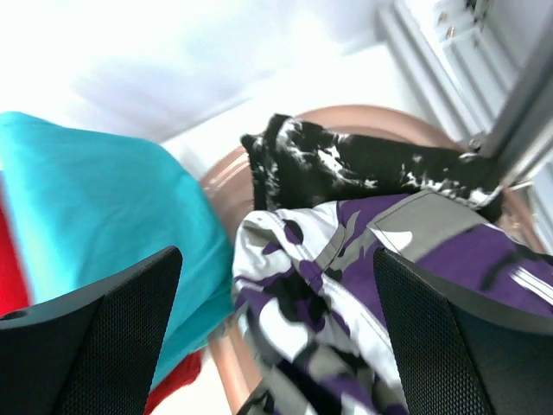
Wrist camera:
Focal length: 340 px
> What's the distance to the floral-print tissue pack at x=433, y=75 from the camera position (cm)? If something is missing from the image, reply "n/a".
n/a
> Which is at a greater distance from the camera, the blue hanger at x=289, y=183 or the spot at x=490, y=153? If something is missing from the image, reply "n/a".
n/a
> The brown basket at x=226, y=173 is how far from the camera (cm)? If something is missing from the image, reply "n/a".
51.3
